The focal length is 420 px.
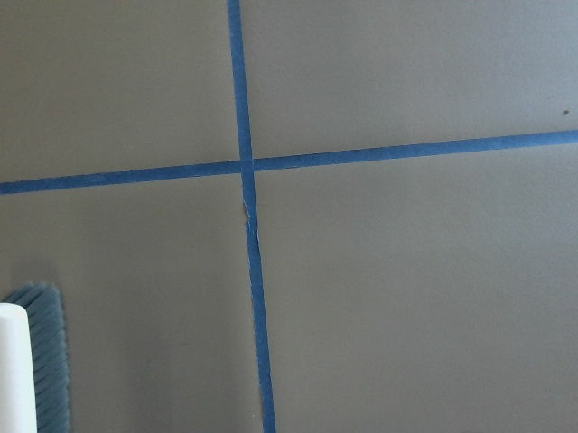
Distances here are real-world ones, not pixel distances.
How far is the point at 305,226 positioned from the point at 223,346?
11.7cm

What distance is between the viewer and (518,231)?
0.336 m

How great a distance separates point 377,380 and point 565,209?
205mm

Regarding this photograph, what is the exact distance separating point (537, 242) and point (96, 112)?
37.1 centimetres

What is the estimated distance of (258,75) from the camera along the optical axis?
336 mm

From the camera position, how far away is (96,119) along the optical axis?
33.6cm

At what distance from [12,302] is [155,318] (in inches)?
4.60

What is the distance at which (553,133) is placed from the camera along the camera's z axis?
1.102ft

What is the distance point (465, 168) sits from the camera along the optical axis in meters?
0.336

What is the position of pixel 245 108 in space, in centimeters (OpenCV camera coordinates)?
(-3.6, -8.6, 33.6)

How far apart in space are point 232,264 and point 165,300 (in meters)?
0.061

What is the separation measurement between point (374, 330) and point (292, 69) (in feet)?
0.724

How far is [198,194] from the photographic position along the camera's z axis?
33.6 centimetres

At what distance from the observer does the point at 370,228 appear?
336 mm

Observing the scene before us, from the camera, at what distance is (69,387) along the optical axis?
336mm

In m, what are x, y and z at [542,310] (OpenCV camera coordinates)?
(0.203, 0.077, 0.335)

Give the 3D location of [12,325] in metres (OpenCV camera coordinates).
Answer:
(-0.207, 0.082, 0.310)

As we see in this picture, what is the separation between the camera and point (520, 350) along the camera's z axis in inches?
13.19
